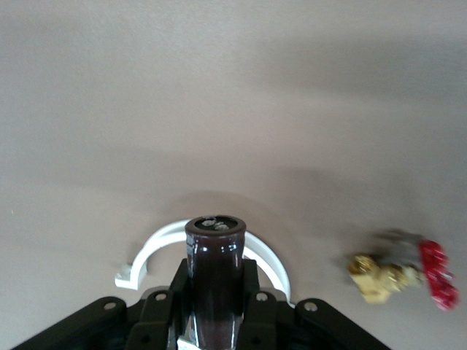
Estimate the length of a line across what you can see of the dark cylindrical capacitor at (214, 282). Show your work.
Actual size: about 2.4 cm
Opposite edges: (191, 282), (241, 282)
Size in the image = 241 - 191 = 50 px
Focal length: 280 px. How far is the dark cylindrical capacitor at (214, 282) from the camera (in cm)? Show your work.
Distance = focal length * actual size / size in the image = 280 * 2.4 / 50 = 13.4 cm
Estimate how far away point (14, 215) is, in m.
0.32
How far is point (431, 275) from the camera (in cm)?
20.3
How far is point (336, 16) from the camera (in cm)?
18.7
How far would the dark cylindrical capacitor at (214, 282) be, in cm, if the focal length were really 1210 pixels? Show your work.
Distance = focal length * actual size / size in the image = 1210 * 2.4 / 50 = 58.1 cm
